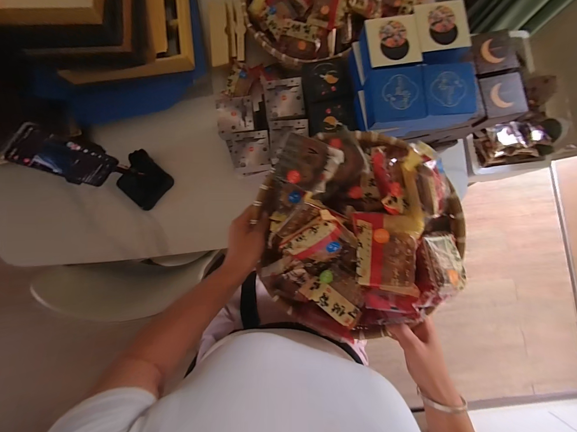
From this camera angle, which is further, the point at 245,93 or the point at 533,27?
the point at 533,27

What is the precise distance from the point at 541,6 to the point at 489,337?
59.11 inches

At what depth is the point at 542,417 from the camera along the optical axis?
50.64 inches

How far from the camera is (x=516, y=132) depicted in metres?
0.80

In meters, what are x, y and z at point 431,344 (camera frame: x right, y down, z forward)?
(0.207, 0.186, 0.371)

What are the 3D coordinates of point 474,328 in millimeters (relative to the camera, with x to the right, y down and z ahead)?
(968, 587, 1342)

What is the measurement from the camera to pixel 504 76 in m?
0.53

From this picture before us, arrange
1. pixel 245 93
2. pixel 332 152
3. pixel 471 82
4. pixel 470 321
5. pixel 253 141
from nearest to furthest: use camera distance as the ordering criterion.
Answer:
pixel 332 152 → pixel 471 82 → pixel 253 141 → pixel 245 93 → pixel 470 321

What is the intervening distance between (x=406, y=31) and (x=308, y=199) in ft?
1.12

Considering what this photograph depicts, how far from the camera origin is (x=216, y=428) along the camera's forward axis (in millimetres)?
222

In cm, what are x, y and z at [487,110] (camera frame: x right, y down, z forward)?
(40.2, -21.4, 51.9)

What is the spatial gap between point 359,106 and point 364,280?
32.3cm

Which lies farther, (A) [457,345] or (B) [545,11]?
(A) [457,345]

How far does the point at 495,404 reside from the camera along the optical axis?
1.35 metres

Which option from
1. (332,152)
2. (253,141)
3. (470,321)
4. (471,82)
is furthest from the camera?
(470,321)

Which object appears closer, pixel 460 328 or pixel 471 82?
pixel 471 82

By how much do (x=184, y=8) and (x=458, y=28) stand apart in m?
0.63

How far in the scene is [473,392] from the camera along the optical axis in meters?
1.37

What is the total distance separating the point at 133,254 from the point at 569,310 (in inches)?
77.83

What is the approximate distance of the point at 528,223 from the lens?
1.36m

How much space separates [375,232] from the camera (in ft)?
1.18

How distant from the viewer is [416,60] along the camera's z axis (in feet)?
1.41

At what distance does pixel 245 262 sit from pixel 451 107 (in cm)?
42.2
